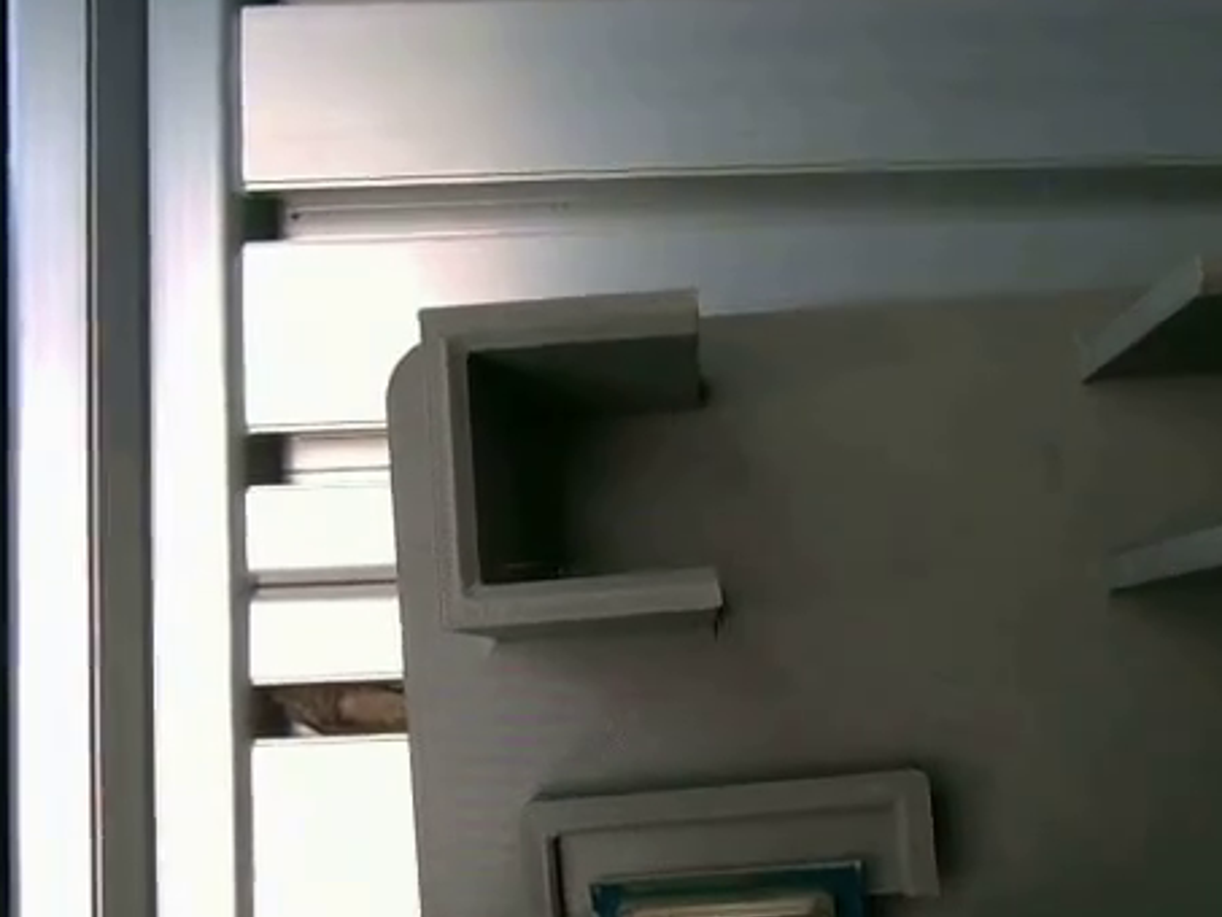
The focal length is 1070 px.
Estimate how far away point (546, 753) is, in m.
0.16
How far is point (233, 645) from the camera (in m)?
0.17
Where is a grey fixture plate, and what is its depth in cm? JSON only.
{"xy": [861, 815], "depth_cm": 15.1}
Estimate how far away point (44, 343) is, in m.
0.17
